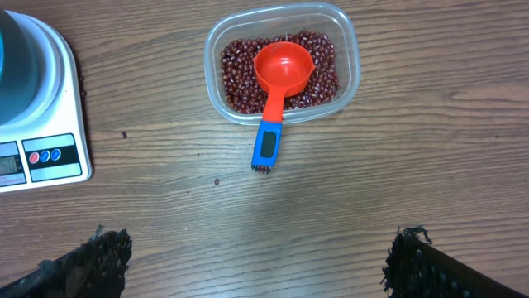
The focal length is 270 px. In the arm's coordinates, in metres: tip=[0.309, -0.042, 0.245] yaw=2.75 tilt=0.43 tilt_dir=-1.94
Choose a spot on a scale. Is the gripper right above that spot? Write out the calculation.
Scale: at (45, 160)
Spot straight below the gripper: (264, 174)
Offset right in the picture ≈ -0.281 m
Offset up in the picture ≈ 0.017 m
Picture right, in the arm's axes = (cos(yaw), sin(yaw)) = (cos(2.75), sin(2.75)) = (-0.924, 0.382)
Picture up, in the arm's axes = (-sin(yaw), cos(yaw)) = (-0.382, -0.924)
Move = offset right × picture right + offset up × picture up = -0.281 × (-0.924, 0.382) + 0.017 × (-0.382, -0.924) = (0.253, -0.123) m
New position = tip + move = (0.309, -0.042) + (0.253, -0.123) = (0.562, -0.165) m
Length of the move = √(0.253² + (-0.123)²) = 0.281 m
Lined up (within 0.02 m)? 0.281 ≥ 0.02, so no
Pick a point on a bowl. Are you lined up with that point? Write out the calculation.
Bowl: at (267, 21)
Spot straight below the gripper: (264, 174)
Offset right in the picture ≈ 0.002 m
Offset up in the picture ≈ 0.172 m
Picture right, in the arm's axes = (cos(yaw), sin(yaw)) = (cos(2.75), sin(2.75)) = (-0.924, 0.382)
Picture up, in the arm's axes = (-sin(yaw), cos(yaw)) = (-0.382, -0.924)
Move = offset right × picture right + offset up × picture up = 0.002 × (-0.924, 0.382) + 0.172 × (-0.382, -0.924) = (-0.068, -0.158) m
New position = tip + move = (0.309, -0.042) + (-0.068, -0.158) = (0.241, -0.200) m
Length of the move = √((-0.068)² + (-0.158)²) = 0.172 m
Lined up (within 0.02 m)? 0.172 ≥ 0.02, so no
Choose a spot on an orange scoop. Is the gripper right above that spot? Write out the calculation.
Orange scoop: at (283, 64)
Spot straight below the gripper: (264, 174)
Offset right in the picture ≈ 0.021 m
Offset up in the picture ≈ 0.132 m
Picture right, in the arm's axes = (cos(yaw), sin(yaw)) = (cos(2.75), sin(2.75)) = (-0.924, 0.382)
Picture up, in the arm's axes = (-sin(yaw), cos(yaw)) = (-0.382, -0.924)
Move = offset right × picture right + offset up × picture up = 0.021 × (-0.924, 0.382) + 0.132 × (-0.382, -0.924) = (-0.070, -0.114) m
New position = tip + move = (0.309, -0.042) + (-0.070, -0.114) = (0.239, -0.156) m
Length of the move = √((-0.070)² + (-0.114)²) = 0.134 m
Lined up (within 0.02 m)? 0.134 ≥ 0.02, so no
